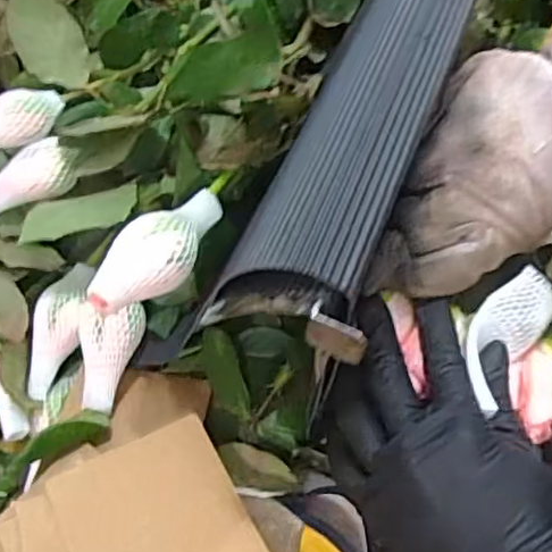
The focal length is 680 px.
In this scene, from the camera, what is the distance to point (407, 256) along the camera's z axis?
0.33 m

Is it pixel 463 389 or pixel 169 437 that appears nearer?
pixel 463 389

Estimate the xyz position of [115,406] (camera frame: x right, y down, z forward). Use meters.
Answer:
(-0.089, 0.072, 0.374)

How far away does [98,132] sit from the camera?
0.40 metres

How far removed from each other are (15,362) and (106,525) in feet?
0.37

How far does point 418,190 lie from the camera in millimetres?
341

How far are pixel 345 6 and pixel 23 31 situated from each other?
0.20 metres

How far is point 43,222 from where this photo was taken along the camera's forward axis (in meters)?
0.37

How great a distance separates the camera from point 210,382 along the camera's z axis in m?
0.38

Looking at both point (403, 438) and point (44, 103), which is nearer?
point (403, 438)

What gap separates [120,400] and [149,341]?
36mm

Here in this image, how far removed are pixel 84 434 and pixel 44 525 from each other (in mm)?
50

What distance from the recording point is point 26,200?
401mm

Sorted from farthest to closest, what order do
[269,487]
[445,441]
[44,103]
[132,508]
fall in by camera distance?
[44,103]
[269,487]
[132,508]
[445,441]

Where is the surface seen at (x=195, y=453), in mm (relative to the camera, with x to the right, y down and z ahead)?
(-40, 88, 337)

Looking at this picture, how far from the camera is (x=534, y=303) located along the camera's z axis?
1.065ft

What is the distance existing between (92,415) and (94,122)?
0.17m

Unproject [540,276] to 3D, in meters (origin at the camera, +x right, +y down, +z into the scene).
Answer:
(0.127, 0.000, 0.329)

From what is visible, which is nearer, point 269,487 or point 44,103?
point 269,487

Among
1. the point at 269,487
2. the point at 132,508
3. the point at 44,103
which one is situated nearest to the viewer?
the point at 132,508

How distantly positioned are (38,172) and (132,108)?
0.07 meters

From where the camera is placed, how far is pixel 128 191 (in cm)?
39.0

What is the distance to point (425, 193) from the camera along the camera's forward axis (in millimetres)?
336
